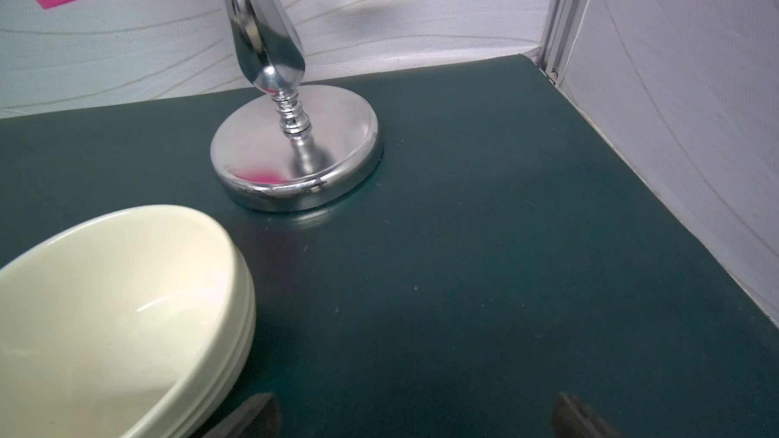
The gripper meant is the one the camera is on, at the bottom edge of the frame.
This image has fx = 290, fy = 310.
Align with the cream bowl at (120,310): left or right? I'm going with left.
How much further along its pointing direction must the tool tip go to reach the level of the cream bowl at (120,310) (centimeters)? Estimated 6.4 centimeters.
